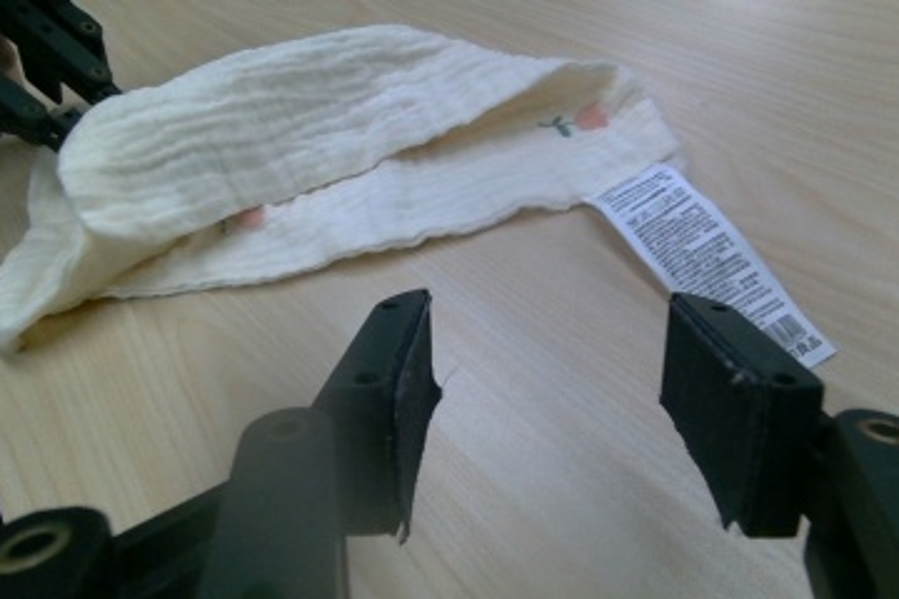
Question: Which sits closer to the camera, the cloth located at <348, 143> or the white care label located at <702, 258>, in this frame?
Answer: The white care label is the nearer one.

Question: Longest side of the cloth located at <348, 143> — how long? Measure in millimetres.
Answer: close to 267 millimetres

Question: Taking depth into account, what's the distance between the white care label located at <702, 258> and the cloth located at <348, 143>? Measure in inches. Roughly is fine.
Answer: Somewhere around 6 inches.

